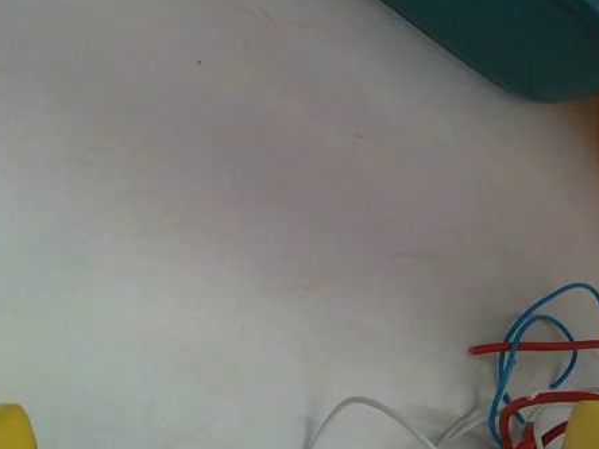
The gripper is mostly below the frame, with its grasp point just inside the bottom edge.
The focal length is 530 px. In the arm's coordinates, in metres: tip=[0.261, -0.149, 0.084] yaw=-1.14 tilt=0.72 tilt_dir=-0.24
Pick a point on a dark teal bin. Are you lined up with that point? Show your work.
Dark teal bin: at (564, 4)
Where the gripper would land if lowered vertically: (183, 374)
Offset right in the picture ≈ 0.094 m
Offset up in the picture ≈ 0.104 m
Picture right, in the arm's axes = (cos(yaw), sin(yaw)) = (cos(-1.14), sin(-1.14)) = (0.418, -0.909)
Picture up, in the arm's axes = (-sin(yaw), cos(yaw)) = (0.909, 0.418)
Move = offset right × picture right + offset up × picture up = 0.094 × (0.418, -0.909) + 0.104 × (0.909, 0.418) = (0.134, -0.042) m
New position = tip + move = (0.261, -0.149) + (0.134, -0.042) = (0.395, -0.191) m
Distance to move = √(0.134² + (-0.042)²) = 0.140 m
Lined up (within 0.02 m)? 0.140 ≥ 0.02, so no
